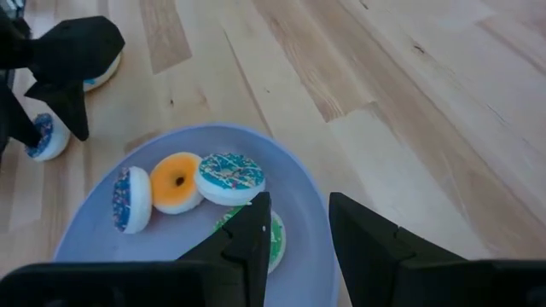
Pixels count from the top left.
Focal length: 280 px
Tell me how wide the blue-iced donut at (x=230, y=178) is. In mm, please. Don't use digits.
Forty-six millimetres
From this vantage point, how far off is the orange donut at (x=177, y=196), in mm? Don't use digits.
Two hundred millimetres
